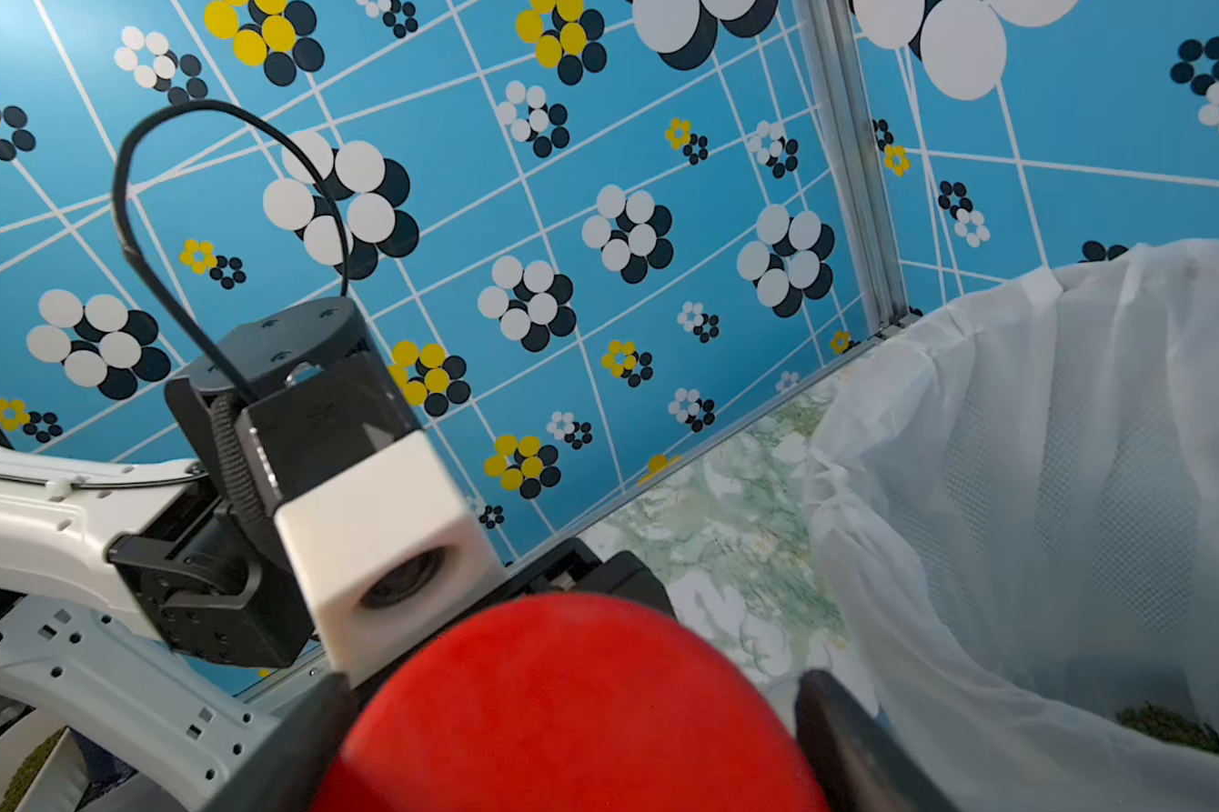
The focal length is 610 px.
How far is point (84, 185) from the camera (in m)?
0.547
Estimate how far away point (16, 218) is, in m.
0.542
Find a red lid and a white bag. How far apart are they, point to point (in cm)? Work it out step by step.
Red lid: pixel (569, 766), depth ≈ 7.1 cm
White bag: pixel (1103, 490), depth ≈ 32.7 cm
Offset in the image plane ≈ 29.2 cm
Depth offset = 32.7 - 7.1 = 25.6 cm
Straight-line distance = √(offset in the image plane² + depth offset²) = √(29.2² + 25.6²) = 38.8 cm
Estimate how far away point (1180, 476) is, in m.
0.302
